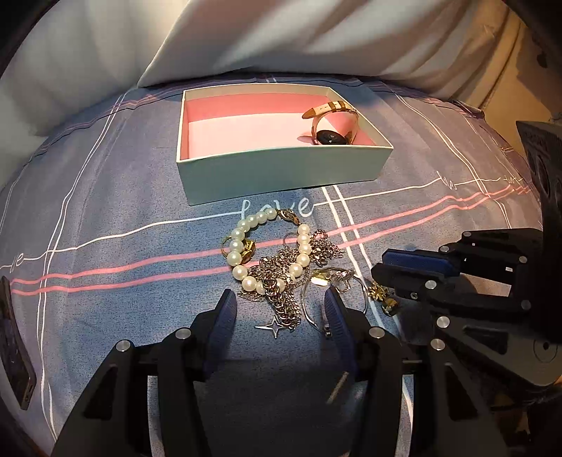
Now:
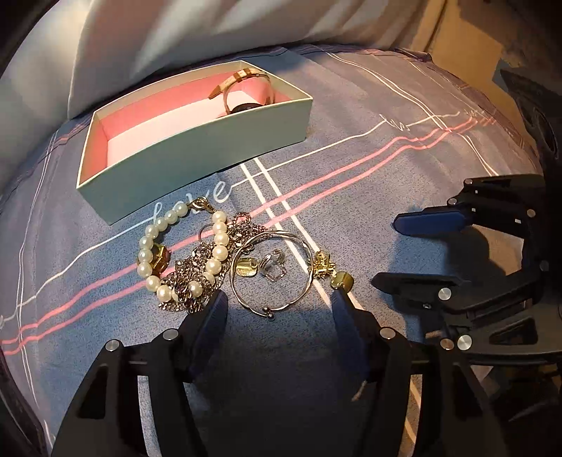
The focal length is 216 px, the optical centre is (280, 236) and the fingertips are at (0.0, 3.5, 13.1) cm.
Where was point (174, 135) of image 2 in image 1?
[276, 148]
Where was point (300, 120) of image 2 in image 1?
[378, 163]
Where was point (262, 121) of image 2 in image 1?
[350, 157]
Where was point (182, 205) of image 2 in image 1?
[271, 210]
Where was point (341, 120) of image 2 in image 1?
[406, 169]
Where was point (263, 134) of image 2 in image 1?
[348, 168]
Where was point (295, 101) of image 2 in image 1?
[380, 147]
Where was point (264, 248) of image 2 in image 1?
[335, 264]
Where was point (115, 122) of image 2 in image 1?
[201, 107]
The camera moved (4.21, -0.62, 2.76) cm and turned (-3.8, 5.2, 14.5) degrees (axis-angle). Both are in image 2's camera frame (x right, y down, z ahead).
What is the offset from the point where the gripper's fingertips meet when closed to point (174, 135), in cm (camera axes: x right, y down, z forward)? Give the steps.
In image 1: (276, 148)
Lens distortion: too large to triangulate
Depth by eye ≈ 11.9 cm
Right of the camera ≈ -7.0 cm
Down from the camera ≈ -6.7 cm
From the fingertips = (right, down, depth) − fingertips = (-7.0, -6.7, 11.9) − (0.0, 3.5, 13.1) = (-7.0, -10.2, -1.2) cm
Between the fingers? no
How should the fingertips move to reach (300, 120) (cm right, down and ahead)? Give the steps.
In image 1: (378, 163)
Lens distortion: too large to triangulate
Depth by eye ≈ 17.3 cm
Right of the camera ≈ 1.8 cm
Down from the camera ≈ -10.4 cm
From the fingertips = (right, down, depth) − fingertips = (1.8, -10.4, 17.3) − (0.0, 3.5, 13.1) = (1.8, -13.9, 4.2) cm
Between the fingers? no
